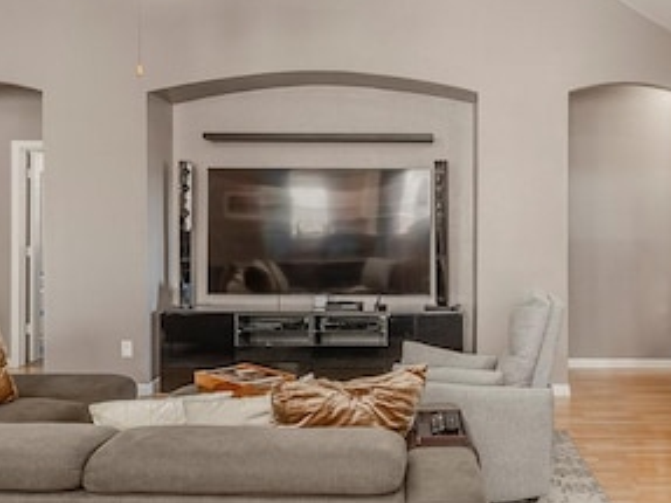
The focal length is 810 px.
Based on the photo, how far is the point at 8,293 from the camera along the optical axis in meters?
7.89

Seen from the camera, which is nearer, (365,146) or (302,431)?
(302,431)

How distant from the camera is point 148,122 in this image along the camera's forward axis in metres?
6.41

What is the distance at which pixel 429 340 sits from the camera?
622 cm

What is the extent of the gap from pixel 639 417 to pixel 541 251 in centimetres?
144

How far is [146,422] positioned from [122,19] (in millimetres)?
4638

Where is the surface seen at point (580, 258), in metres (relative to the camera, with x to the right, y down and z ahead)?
(2.29, 0.07, 7.35)

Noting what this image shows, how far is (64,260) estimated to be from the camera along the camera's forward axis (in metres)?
6.49

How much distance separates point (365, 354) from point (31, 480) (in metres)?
4.28

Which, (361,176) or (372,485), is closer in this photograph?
(372,485)

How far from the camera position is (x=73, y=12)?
645 centimetres

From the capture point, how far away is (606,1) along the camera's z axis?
6.06 metres

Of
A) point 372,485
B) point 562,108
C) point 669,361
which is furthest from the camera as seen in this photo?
point 669,361

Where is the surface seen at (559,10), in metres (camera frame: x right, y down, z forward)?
(1.73, -1.85, 6.08)

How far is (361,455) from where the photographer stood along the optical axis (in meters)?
2.07

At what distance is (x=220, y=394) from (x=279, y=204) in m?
4.13

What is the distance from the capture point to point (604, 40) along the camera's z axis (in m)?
6.08

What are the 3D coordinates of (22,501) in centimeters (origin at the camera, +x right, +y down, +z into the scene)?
(-77, 62, 214)

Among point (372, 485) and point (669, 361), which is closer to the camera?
point (372, 485)

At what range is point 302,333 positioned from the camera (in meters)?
6.34

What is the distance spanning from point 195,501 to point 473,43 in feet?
15.9

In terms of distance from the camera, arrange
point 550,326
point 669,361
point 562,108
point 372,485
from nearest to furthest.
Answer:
point 372,485 → point 550,326 → point 562,108 → point 669,361

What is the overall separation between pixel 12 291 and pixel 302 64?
3.59m
